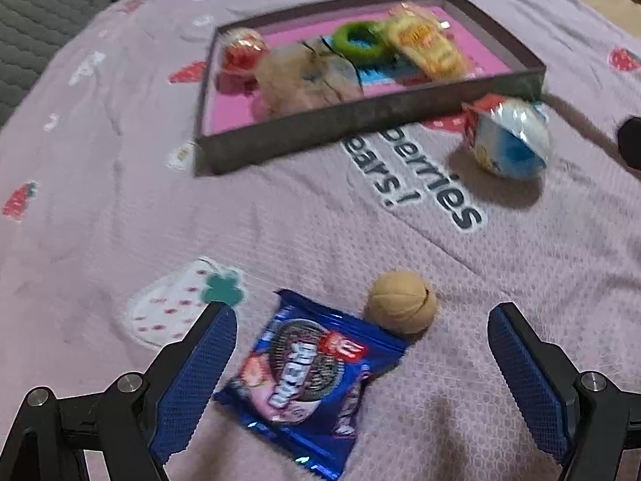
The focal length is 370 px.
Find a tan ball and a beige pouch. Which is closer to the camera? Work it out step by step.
Tan ball: at (401, 302), depth ≈ 16.1 cm
Beige pouch: at (306, 78), depth ≈ 28.2 cm
Depths: 16.1 < 28.2
Answer: tan ball
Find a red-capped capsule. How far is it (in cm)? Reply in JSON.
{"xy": [241, 51], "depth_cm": 31.1}
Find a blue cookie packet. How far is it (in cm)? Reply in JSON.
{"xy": [312, 379], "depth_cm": 14.4}
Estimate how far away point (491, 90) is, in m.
0.282
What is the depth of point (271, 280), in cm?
20.0
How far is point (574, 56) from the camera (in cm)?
34.4
